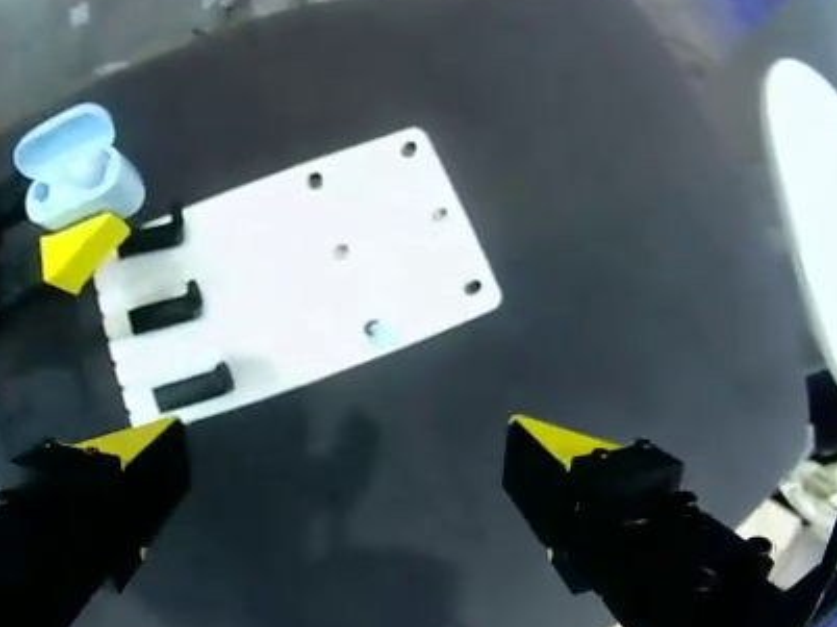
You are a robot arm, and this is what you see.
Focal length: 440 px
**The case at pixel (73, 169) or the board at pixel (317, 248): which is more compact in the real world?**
the case

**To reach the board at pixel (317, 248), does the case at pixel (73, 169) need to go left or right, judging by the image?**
right

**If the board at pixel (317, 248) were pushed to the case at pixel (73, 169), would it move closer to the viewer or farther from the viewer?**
closer

